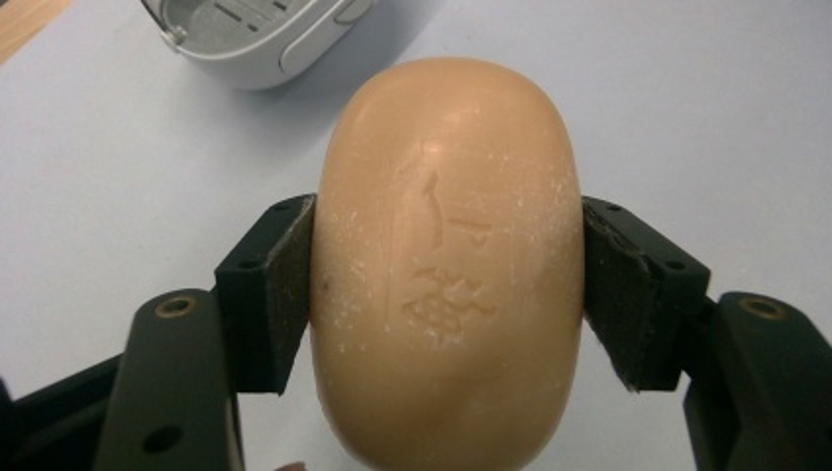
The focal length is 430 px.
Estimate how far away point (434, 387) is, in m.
0.079
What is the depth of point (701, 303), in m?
0.073
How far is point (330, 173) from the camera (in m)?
0.095
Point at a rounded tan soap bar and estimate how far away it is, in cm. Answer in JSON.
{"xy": [448, 236], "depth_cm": 8.1}
